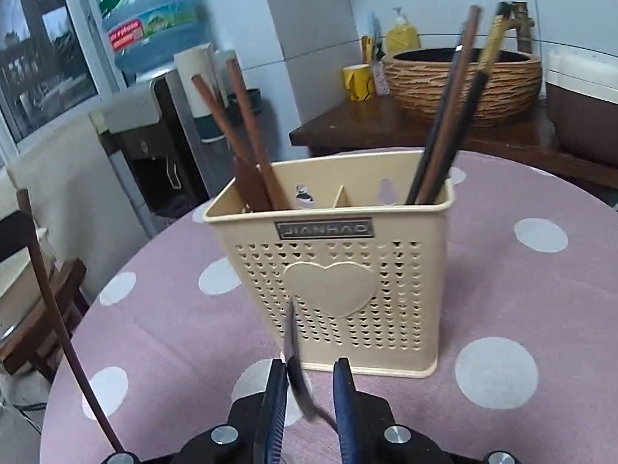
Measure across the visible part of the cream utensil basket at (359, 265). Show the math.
Real size ≈ 13.2 cm
Edge pixels: (222, 248), (443, 266)
Size in the image = √((443 − 222)² + (266 − 248)²) = 222 px
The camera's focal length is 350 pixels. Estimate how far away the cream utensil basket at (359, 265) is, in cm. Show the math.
Distance = focal length × real size / size in the image = 350 × 13.2 / 222 = 20.8 cm
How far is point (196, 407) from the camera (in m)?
0.282
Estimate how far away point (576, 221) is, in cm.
33.6
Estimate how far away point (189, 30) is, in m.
0.675
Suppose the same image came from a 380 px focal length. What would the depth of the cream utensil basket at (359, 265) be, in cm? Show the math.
Distance = focal length × real size / size in the image = 380 × 13.2 / 222 = 22.6 cm
